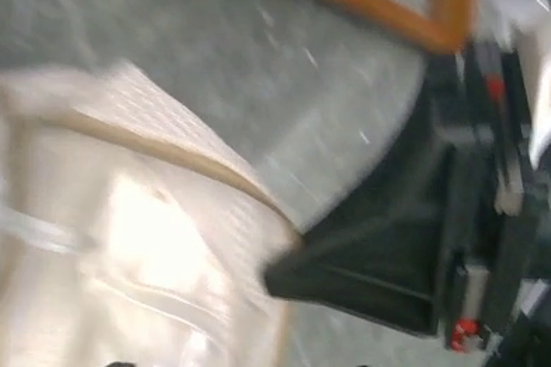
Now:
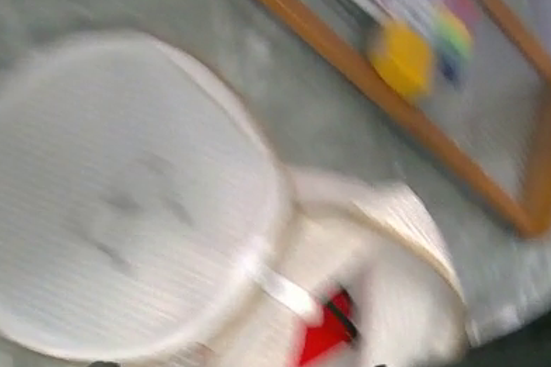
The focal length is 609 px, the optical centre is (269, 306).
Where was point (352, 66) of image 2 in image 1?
out of view
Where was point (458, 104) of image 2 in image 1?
out of view
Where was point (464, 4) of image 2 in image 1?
out of view
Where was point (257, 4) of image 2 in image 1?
out of view
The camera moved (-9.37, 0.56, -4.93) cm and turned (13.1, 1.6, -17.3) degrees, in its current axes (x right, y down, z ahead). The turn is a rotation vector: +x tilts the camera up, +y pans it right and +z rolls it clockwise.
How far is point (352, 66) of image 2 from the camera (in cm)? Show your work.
Same point in image 1: out of view, so can't triangulate
Estimated depth ≈ 42.4 cm
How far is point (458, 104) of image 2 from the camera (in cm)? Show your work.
Same point in image 1: out of view, so can't triangulate
Estimated depth ≈ 52.3 cm
